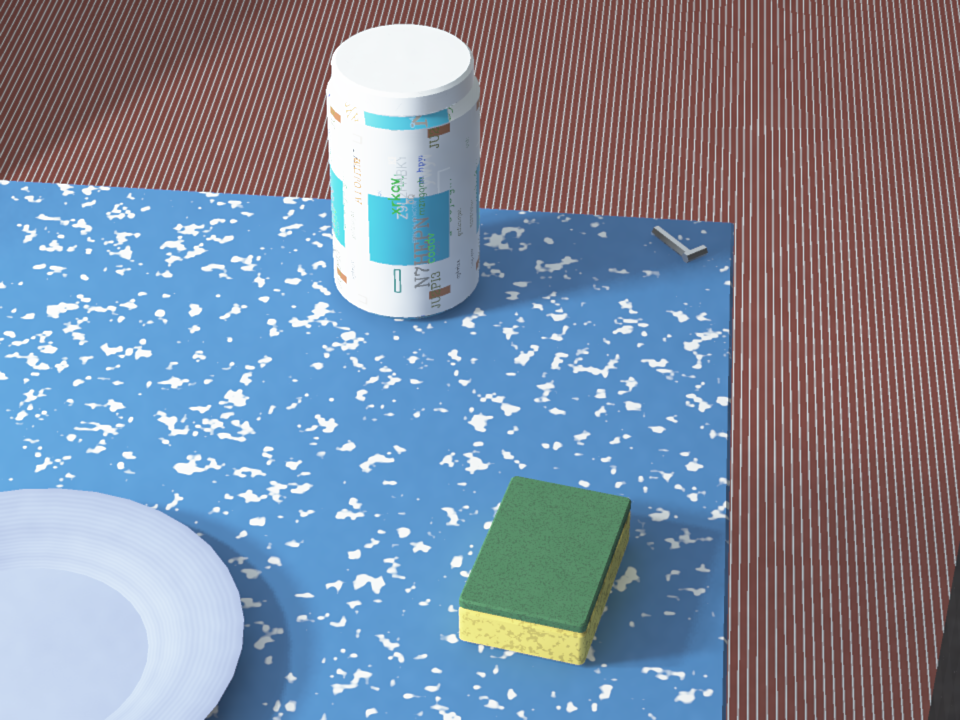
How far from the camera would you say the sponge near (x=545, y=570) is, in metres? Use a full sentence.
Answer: The depth of the sponge near (x=545, y=570) is 1.10 m.
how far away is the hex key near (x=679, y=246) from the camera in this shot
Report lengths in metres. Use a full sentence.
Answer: In camera coordinates, the hex key near (x=679, y=246) has a depth of 1.35 m.
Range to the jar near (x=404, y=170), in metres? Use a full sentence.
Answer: From the lens, the jar near (x=404, y=170) is about 1.23 m away.
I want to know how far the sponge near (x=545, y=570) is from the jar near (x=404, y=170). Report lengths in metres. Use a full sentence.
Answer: The vector from the sponge near (x=545, y=570) to the jar near (x=404, y=170) has a length of 0.26 m.
